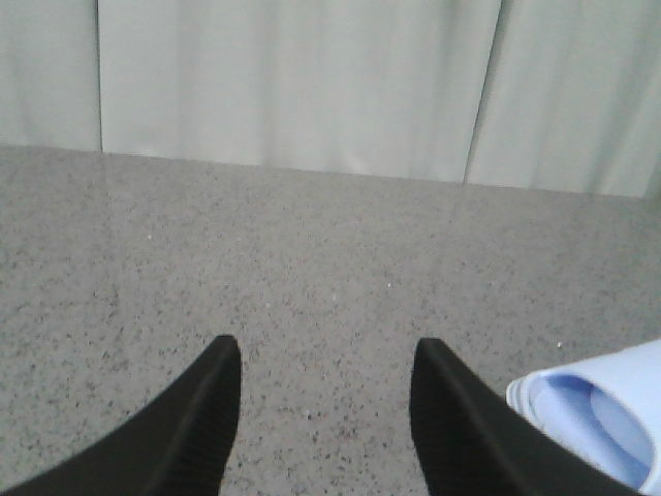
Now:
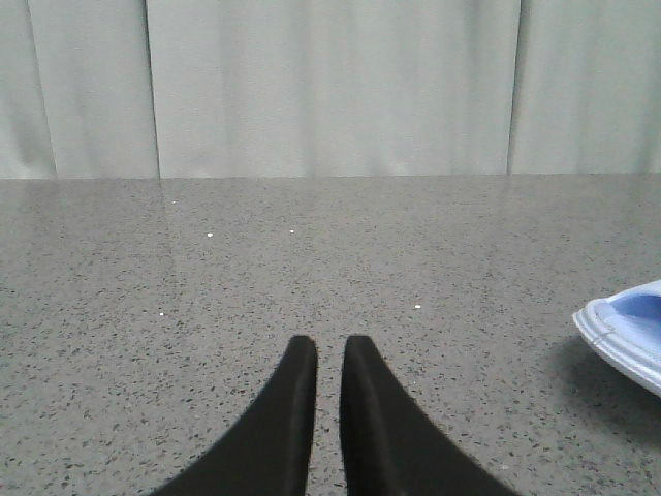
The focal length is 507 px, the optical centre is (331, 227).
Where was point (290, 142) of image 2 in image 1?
[247, 128]
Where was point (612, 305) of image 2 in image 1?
[546, 378]
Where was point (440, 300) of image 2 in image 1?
[381, 341]
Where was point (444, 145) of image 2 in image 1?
[405, 147]
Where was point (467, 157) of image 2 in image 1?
[426, 161]
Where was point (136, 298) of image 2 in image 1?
[61, 318]
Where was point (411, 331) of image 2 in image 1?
[348, 380]
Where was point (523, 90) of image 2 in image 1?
[489, 101]
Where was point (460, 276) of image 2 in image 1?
[404, 312]
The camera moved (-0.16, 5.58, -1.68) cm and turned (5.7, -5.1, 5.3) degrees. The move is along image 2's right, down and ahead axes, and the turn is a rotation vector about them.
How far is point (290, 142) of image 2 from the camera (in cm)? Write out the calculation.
Same point in image 1: (247, 128)
Lens distortion: small
Without the rotation = (247, 128) rotated by (-5.7, 5.1, -5.3) degrees = (287, 186)
Disparity in y = 186 − 142 = 44 px
Pixels from centre = 186 − 227 = -41 px
Depth = (focal length × move down − pixels from centre × move ahead) / disparity = (507 × 5.58 − (-41) × (-1.68)) / 44 = (2829.06 − 68.88) / 44 = 2760.18 / 44 = 62.7 cm
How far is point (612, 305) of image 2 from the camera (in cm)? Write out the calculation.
Same point in image 1: (546, 378)
Lens distortion: small
Without the rotation = (546, 378) rotated by (-5.7, 5.1, -5.3) degrees = (627, 418)
Disparity in y = 418 − 305 = 113 px
Pixels from centre = 418 − 227 = 191 px
Depth = (focal length × move down − pixels from centre × move ahead) / disparity = (507 × 5.58 − 191 × (-1.68)) / 113 = (2829.06 − (-320.88)) / 113 = 3149.94 / 113 = 27.9 cm
